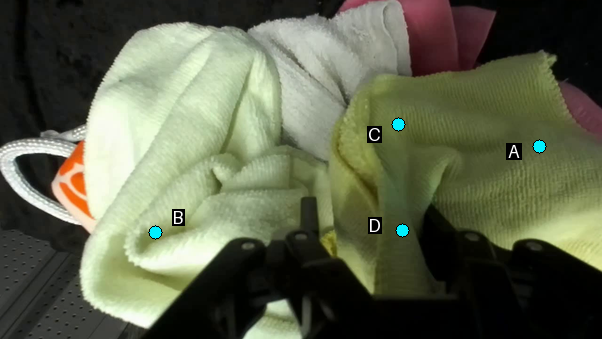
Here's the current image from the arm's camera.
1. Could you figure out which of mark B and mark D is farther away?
Mark B.
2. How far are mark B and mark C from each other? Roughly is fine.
0.12 m.
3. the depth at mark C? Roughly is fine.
0.16 m.
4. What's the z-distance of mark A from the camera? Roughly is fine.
0.15 m.
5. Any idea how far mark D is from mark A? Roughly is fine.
0.07 m.
